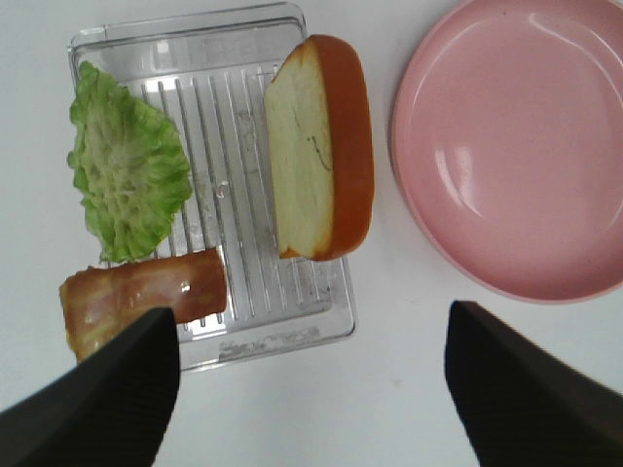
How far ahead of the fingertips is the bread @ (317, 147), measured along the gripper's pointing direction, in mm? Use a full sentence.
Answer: In the gripper's forward direction, the gap from the tips to the bread @ (317, 147) measures 100 mm.
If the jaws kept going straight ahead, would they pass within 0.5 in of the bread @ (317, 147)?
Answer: no
